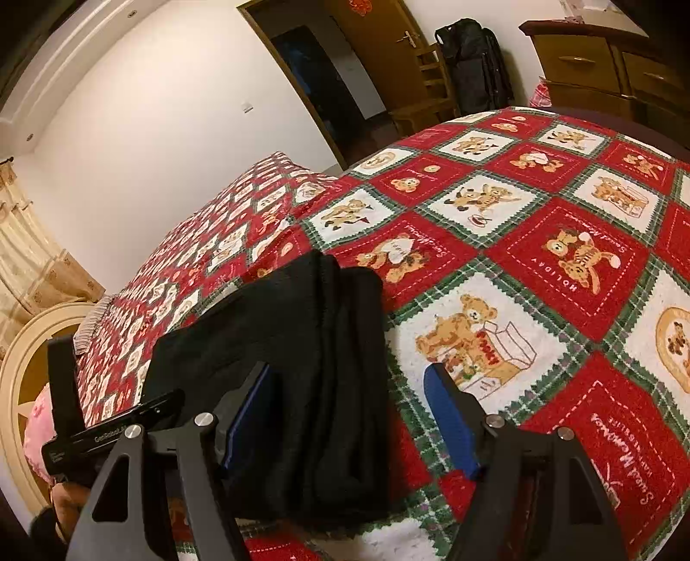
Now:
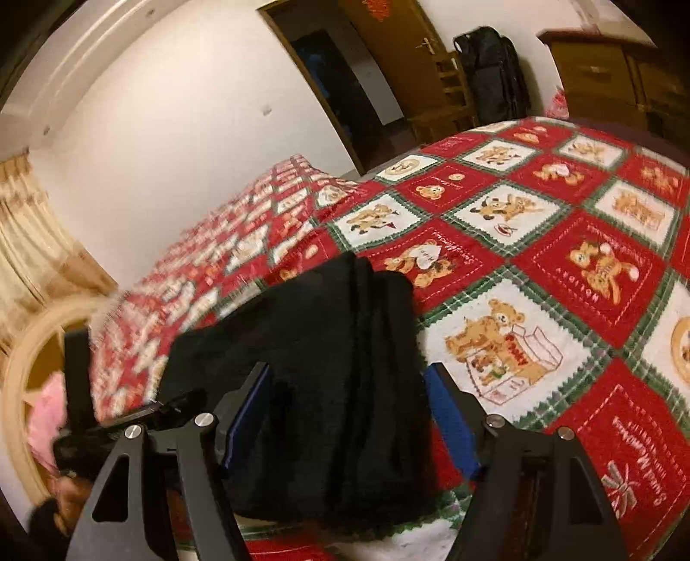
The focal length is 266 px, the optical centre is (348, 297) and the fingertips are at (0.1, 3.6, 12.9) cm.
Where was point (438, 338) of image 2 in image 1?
[409, 337]
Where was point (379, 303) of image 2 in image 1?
[347, 300]
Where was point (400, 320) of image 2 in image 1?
[369, 318]
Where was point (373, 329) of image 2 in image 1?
[338, 327]
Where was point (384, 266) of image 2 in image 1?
[355, 262]
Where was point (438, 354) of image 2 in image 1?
[409, 354]
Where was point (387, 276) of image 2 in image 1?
[357, 273]
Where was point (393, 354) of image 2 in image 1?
[359, 354]
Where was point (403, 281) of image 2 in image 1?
[373, 277]
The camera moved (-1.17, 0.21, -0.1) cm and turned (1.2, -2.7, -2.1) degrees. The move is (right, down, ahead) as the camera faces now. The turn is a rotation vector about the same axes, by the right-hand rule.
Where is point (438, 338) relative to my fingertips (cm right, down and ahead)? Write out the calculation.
Same point in image 1: (409, 337)
Lens distortion: too large to triangulate
Estimated depth ≈ 13.9 cm
Right of the camera ≈ 5.0 cm
Down from the camera ≈ 2.2 cm
From the fingertips = (right, down, depth) - fingertips = (5.0, 2.2, 13.9) - (0.1, 3.6, 12.9) = (4.9, -1.4, 1.0) cm
Is that point where the fingertips would close? maybe
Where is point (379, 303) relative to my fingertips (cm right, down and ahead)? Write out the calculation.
Same point in image 1: (347, 300)
Lens distortion: small
Corrected for the turn = (347, 300) rotated by (-1.2, 2.7, 2.1) degrees = (359, 306)
Disparity in x = 359 - 379 = -20 px
Pixels from centre = 359 - 348 = 11 px
Depth = (focal length · move right - pixels from centre · move ahead) / disparity = (266 · (-1.17) - 11 · (-0.1)) / (-20) = (-311.22 - (-1.1)) / (-20) = -310.12 / (-20) = 15.5 cm
Right of the camera = (x - centre x) · depth / focal length = (379 - 348) · 15.5 / 266 = 1.8 cm
Down from the camera = (y - centre y) · depth / focal length = (303 - 297) · 15.5 / 266 = 0.3 cm
From the fingertips = (right, down, depth) - fingertips = (1.8, 0.3, 15.5) - (0.1, 3.6, 12.9) = (1.7, -3.3, 2.6) cm
Is that point where the fingertips would close? no
